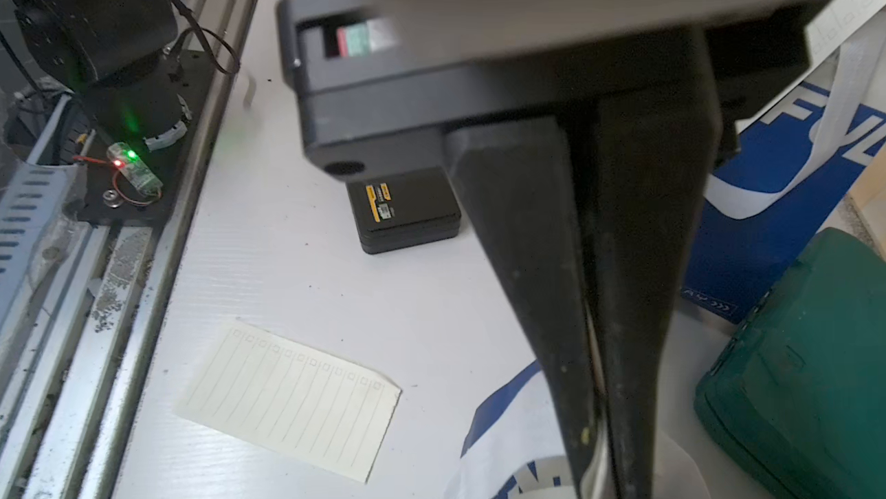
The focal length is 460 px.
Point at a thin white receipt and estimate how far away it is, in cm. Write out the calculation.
Position in the image: (273, 391)
Opposite edges: (204, 366), (384, 434)
Apparent size = √((384 − 204)² + (434 − 366)²) = 192 px
Real size ≈ 14.0 cm
Depth = focal length × real size / apparent size = 460 × 14.0 / 192 = 33.5 cm
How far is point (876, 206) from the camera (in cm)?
54.8
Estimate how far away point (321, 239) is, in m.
0.40
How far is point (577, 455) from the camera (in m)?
0.10
